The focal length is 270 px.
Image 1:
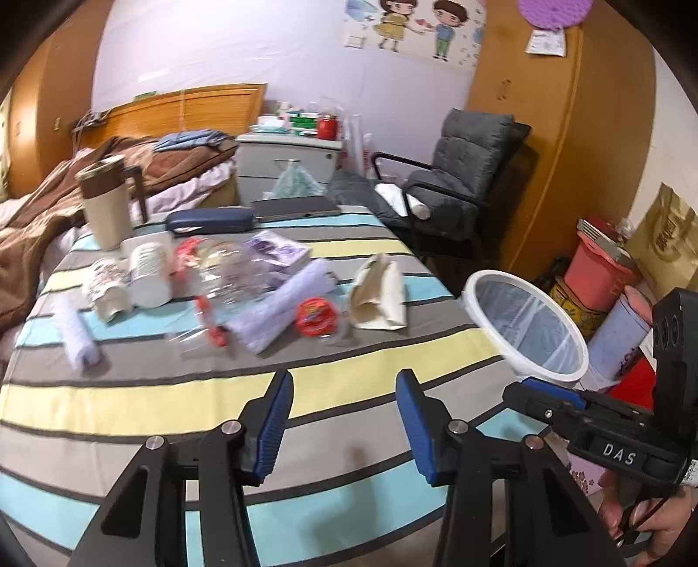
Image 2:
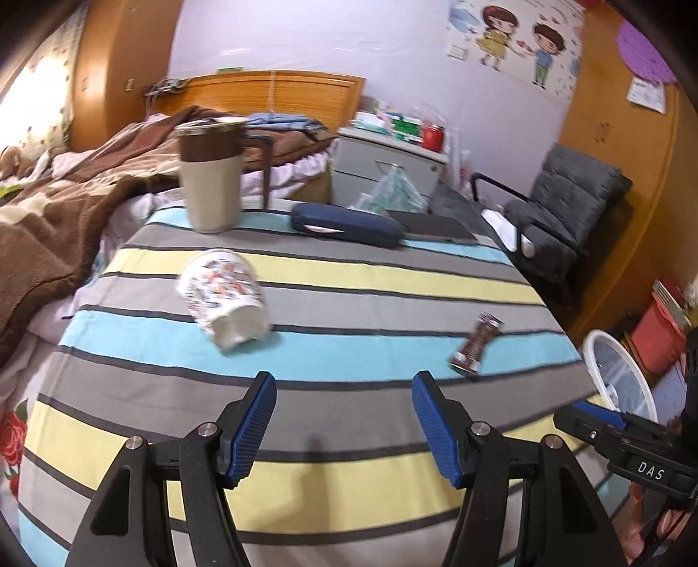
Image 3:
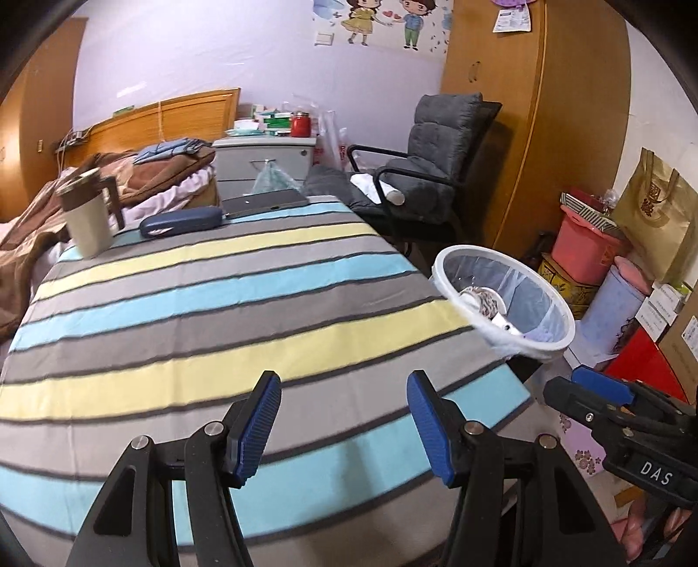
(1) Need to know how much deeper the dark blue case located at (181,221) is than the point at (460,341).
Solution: approx. 9.6 cm
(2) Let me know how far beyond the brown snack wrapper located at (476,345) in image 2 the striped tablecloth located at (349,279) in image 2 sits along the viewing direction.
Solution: approx. 4.5 cm
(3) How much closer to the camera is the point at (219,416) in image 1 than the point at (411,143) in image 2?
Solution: 67.6 cm
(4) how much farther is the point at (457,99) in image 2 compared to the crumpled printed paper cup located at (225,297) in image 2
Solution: approx. 75.7 cm
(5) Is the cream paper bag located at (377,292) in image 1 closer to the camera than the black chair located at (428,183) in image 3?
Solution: yes
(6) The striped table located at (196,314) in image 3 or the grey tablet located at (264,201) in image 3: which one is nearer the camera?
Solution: the striped table
